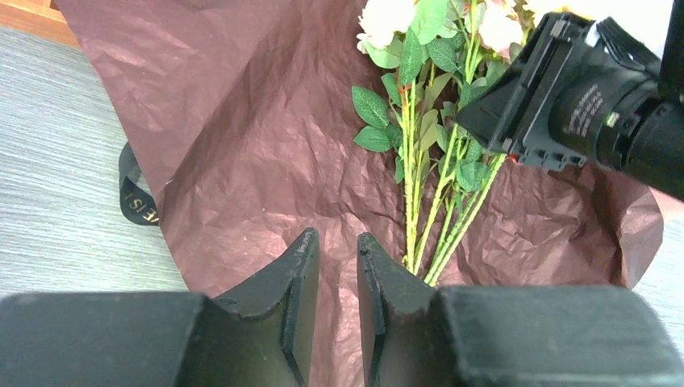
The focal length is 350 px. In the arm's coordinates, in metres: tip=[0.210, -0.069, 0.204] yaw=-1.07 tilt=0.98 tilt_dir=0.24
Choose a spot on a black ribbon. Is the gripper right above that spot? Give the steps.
Black ribbon: pixel (139, 207)
Going straight down, the gripper lands at: (268, 226)
Offset right in the image: about -0.105 m
Offset up in the image: about 0.016 m
Image right, in the arm's axes = (cos(yaw), sin(yaw)) = (cos(-1.07), sin(-1.07)) = (0.480, -0.877)
Image up, in the arm's axes = (-sin(yaw), cos(yaw)) = (0.877, 0.480)
Move = offset right * image right + offset up * image up = -0.105 * (0.480, -0.877) + 0.016 * (0.877, 0.480) = (-0.036, 0.100) m
New position = tip + move = (0.210, -0.069) + (-0.036, 0.100) = (0.174, 0.031) m
Distance to move = sqrt((-0.036)^2 + 0.100^2) = 0.106 m
Lined up (within 0.02 m)? 0.106 >= 0.02, so no
